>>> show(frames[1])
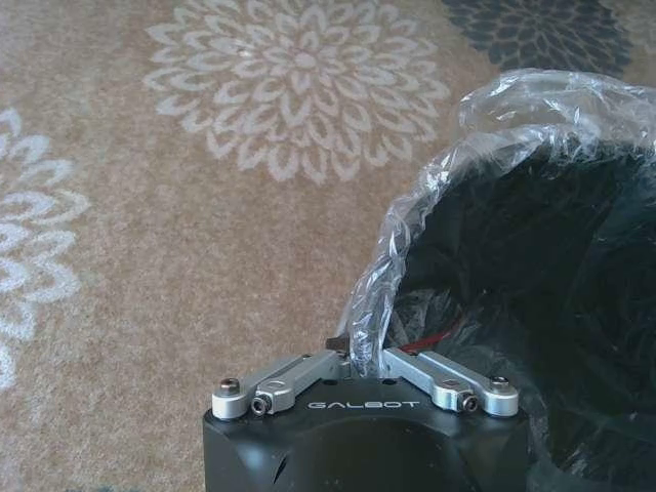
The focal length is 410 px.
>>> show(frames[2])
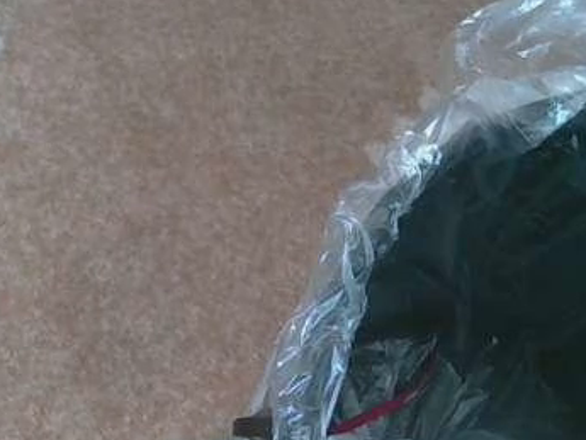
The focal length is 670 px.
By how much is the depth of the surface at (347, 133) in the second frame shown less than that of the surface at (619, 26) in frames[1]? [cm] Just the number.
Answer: 17.2
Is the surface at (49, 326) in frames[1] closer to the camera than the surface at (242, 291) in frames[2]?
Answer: Yes.
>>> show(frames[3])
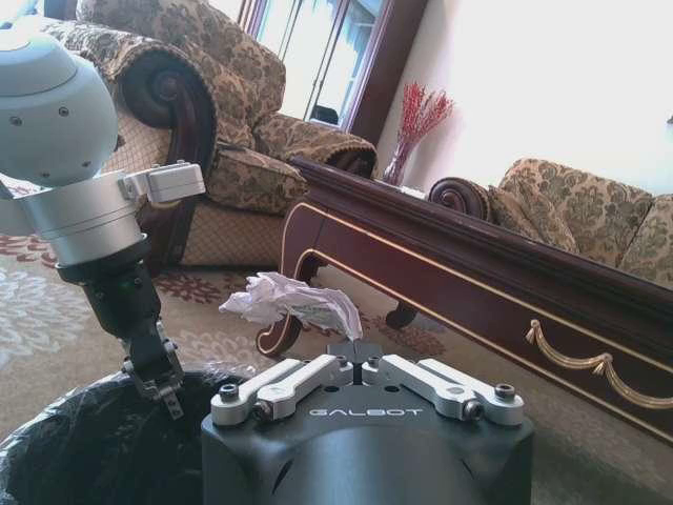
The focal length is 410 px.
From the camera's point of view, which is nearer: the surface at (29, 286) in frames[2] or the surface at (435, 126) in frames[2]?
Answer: surface at (435, 126) in frames[2]
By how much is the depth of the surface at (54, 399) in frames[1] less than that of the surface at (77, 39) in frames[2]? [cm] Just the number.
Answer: 21.8
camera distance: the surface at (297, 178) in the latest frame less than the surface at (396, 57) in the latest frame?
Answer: Yes.
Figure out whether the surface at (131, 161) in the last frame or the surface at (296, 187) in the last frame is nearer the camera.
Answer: surface at (131, 161) in the last frame
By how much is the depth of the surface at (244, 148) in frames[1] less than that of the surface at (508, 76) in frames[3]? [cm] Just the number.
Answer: 223.5
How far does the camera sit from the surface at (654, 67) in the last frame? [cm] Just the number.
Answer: 229.0
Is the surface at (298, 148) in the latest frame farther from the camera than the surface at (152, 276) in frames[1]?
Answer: Yes.
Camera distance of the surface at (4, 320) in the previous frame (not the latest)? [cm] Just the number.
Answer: 44.5
